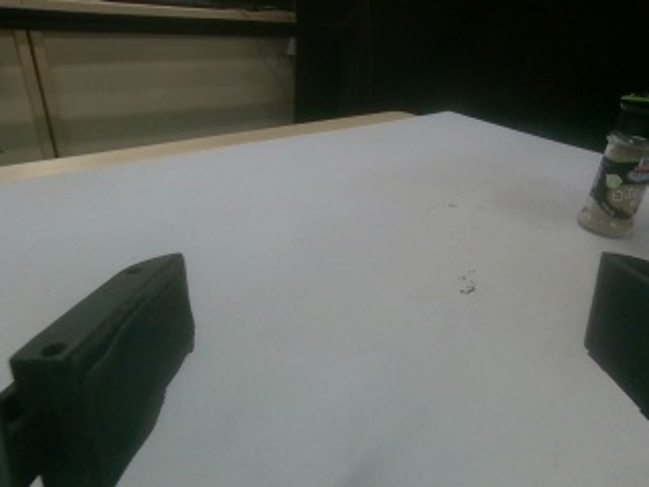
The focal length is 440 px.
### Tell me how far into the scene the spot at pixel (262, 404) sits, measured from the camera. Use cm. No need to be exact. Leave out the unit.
18

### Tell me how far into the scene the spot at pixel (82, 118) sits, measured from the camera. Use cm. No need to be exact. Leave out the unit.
141

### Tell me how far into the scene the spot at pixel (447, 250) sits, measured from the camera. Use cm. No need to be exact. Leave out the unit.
31

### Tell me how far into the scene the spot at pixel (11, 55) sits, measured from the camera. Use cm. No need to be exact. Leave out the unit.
121

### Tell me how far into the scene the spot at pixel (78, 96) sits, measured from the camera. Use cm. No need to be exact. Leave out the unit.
137

